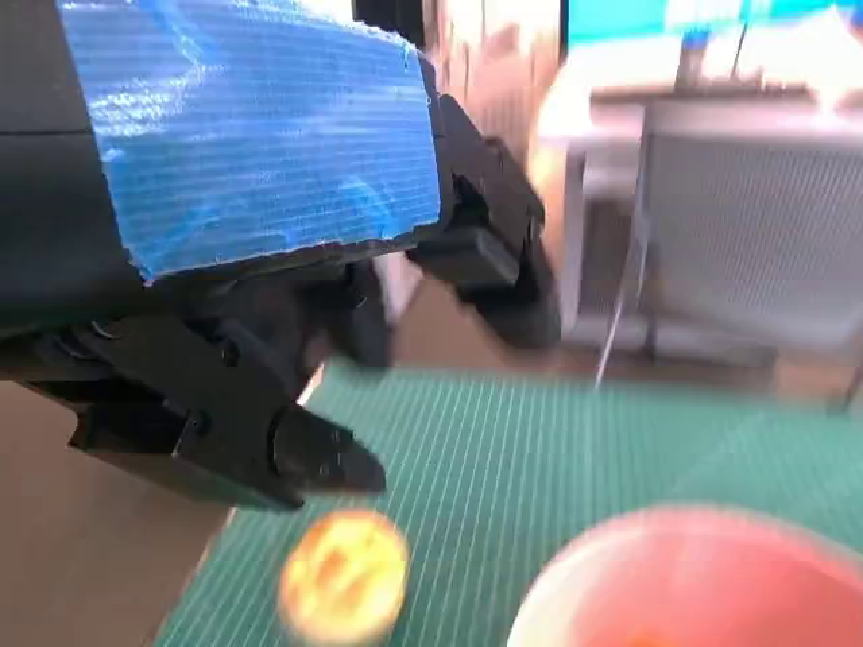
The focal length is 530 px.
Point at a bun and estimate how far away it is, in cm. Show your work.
Pixel: (344, 578)
Endpoints: (281, 577), (407, 577)
Size in the image = 407 − 281 = 126 px
Actual size ≈ 7.8 cm
Distance = focal length × actual size ÷ size in the image = 530 × 7.8 ÷ 126 = 32.8 cm
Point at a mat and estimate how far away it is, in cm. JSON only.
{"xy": [538, 445], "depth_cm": 43.6}
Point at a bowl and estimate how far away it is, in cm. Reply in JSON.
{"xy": [700, 566], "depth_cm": 26.7}
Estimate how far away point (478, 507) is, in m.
0.392
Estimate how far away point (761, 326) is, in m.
1.033
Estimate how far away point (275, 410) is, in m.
0.107
